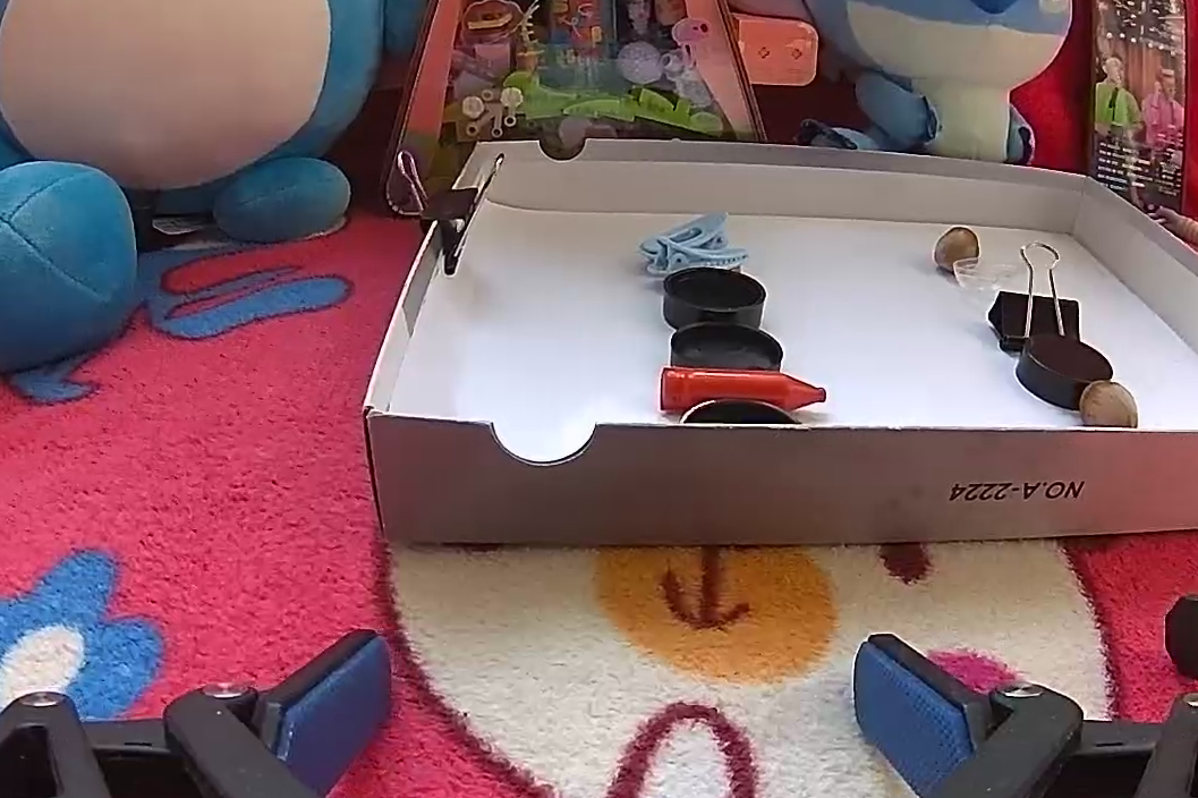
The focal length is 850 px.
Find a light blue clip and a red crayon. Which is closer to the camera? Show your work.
Light blue clip: at (698, 245), depth ≈ 30.9 cm
Red crayon: at (679, 388), depth ≈ 22.9 cm
Depths: 22.9 < 30.9
Closer to the camera: red crayon
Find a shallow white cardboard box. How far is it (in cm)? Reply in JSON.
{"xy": [572, 357], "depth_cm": 25.6}
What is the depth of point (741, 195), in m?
0.368
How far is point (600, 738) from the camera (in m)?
0.149
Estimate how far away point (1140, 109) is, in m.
0.435
